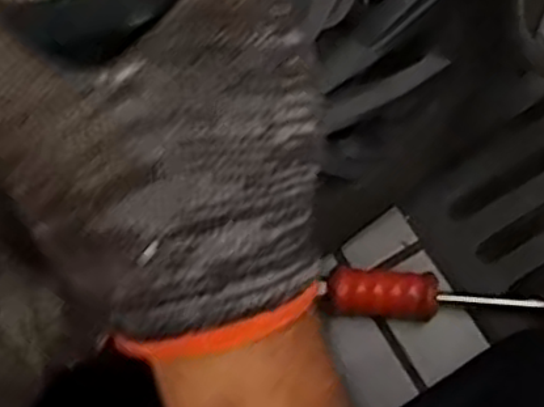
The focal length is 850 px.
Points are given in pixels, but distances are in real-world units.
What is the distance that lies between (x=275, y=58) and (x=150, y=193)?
5.0 cm

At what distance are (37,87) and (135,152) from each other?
0.094 feet

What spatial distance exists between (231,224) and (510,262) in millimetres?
744

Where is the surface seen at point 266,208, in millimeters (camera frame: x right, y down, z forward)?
(-1, 1, 251)

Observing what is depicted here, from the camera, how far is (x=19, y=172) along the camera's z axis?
23.2 centimetres

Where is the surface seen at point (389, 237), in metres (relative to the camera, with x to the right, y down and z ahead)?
(0.132, 0.038, 0.952)

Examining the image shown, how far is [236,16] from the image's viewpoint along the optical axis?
23.1cm

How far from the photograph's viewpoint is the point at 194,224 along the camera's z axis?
24.0 centimetres

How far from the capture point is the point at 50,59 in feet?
0.758

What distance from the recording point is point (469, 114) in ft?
2.769

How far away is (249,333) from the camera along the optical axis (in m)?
0.255

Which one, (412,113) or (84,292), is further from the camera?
(412,113)

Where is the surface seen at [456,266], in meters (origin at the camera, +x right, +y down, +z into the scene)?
(0.205, 0.071, 0.937)

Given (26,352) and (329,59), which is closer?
(26,352)

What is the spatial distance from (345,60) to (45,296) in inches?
15.88

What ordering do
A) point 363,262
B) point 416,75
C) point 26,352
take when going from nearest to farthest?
point 26,352 < point 416,75 < point 363,262

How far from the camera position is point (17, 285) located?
0.948ft

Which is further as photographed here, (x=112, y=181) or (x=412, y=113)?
(x=412, y=113)

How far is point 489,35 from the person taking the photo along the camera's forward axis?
690 millimetres

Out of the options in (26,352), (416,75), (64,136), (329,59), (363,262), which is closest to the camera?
(64,136)

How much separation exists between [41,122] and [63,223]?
2.8 cm

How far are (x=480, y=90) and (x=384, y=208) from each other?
179mm

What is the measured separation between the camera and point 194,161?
0.767ft
